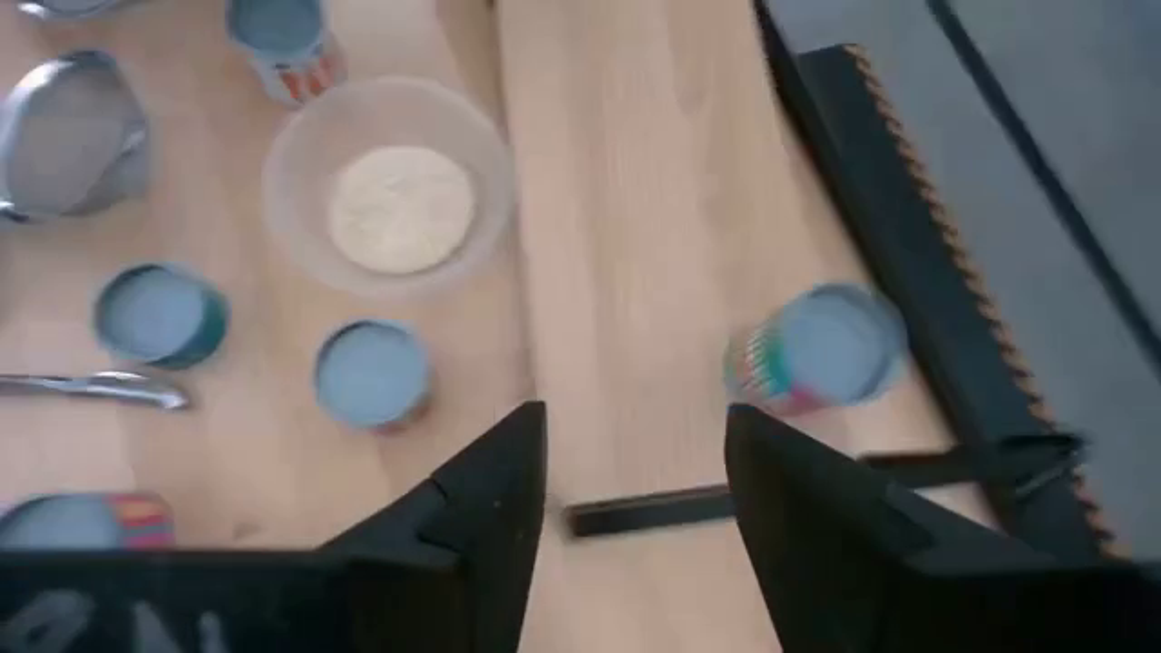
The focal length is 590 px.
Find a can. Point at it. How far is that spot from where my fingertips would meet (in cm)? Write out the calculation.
Where the fingertips would meet: at (637, 427), depth: about 10.9 cm
Can: at (817, 360), depth: about 29.9 cm
Forward = object depth - fingertip depth = 29.9 - 10.9 = 19.0 cm
Right of the fingertips: about 11.0 cm
Down from the fingertips: about -0.2 cm
Total distance = sqrt(forward^2 + right^2 + down^2) = sqrt(19.0^2 + 11.0^2 + (-0.2)^2) = 22.0 cm
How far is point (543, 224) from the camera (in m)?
0.39
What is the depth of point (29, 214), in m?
0.35
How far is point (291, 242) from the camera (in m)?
0.37
